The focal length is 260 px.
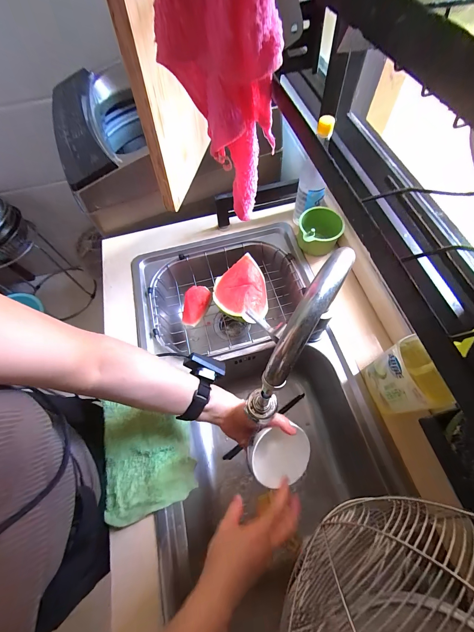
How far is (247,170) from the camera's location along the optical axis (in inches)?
8.81

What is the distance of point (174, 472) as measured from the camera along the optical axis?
457 mm

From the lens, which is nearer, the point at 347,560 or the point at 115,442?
the point at 347,560

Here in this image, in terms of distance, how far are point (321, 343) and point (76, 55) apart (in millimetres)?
1025

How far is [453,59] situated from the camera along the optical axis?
0.37m

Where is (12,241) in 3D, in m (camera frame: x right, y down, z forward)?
(-1.016, -0.338, 1.203)

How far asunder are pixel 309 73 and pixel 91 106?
77.1 centimetres

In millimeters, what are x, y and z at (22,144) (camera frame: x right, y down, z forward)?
(-949, -758, 1172)

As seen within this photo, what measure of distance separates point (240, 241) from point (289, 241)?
13.3cm

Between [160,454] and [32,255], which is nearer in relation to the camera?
[160,454]

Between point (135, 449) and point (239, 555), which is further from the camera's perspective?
point (135, 449)

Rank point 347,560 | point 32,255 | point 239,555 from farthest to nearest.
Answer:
1. point 32,255
2. point 239,555
3. point 347,560

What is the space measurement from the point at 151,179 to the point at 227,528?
708 millimetres

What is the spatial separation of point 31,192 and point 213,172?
1.25 metres

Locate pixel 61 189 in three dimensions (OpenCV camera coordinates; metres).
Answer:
(-0.897, -0.647, 1.347)

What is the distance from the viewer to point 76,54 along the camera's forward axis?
2.387ft

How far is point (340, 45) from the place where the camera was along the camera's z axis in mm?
429

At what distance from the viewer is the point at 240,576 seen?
1.057 feet

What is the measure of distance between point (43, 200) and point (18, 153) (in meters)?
0.23

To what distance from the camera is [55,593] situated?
0.31m

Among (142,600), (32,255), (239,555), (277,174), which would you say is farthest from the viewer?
(32,255)

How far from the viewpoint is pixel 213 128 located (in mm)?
201

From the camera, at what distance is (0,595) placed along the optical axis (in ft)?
0.64
